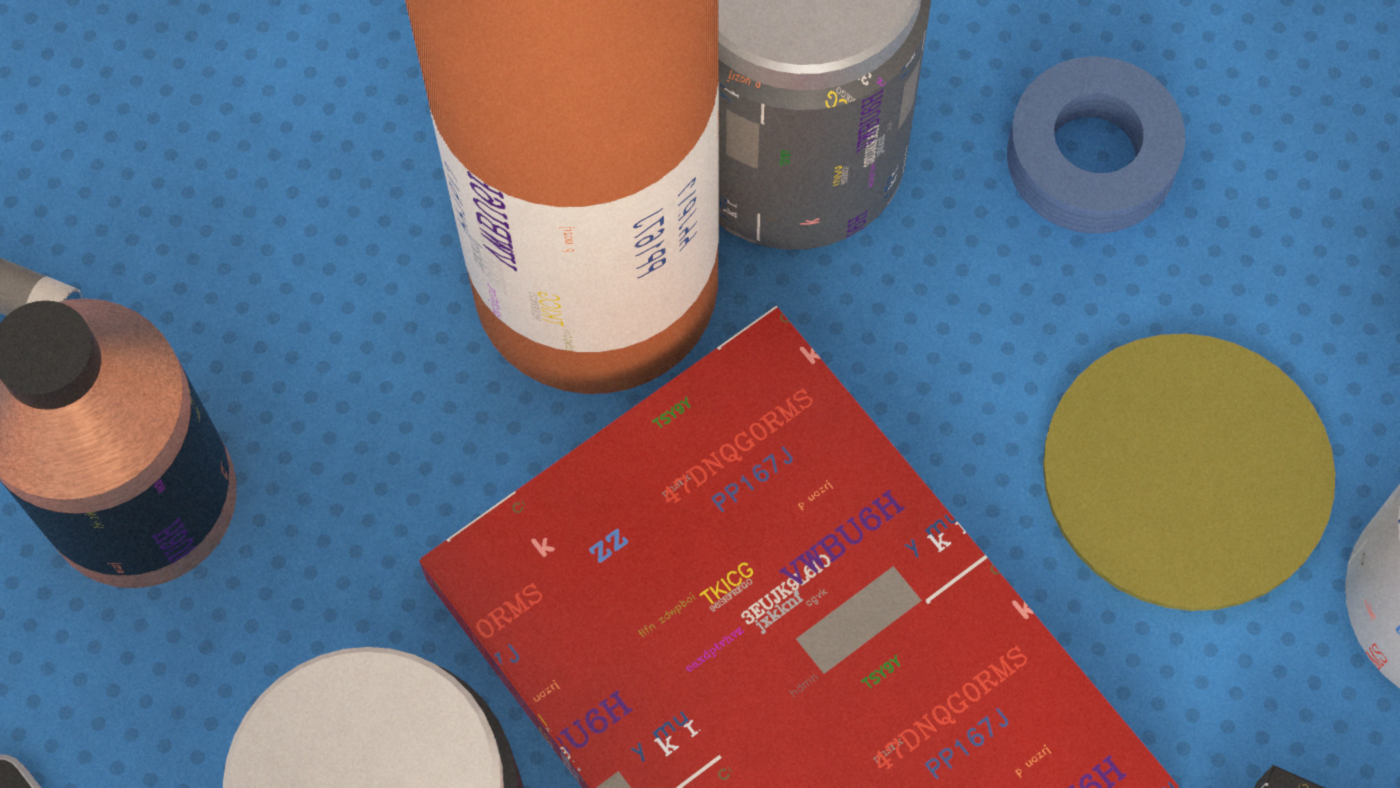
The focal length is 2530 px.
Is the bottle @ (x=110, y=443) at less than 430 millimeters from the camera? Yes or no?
No
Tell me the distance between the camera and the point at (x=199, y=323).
902 millimeters
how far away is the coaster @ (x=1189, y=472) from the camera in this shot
875 millimeters
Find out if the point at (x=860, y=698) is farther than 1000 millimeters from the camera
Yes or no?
No
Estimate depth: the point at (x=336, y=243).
912 millimeters
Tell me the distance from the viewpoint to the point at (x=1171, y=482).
874 millimeters
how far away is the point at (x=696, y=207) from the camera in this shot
794 millimeters
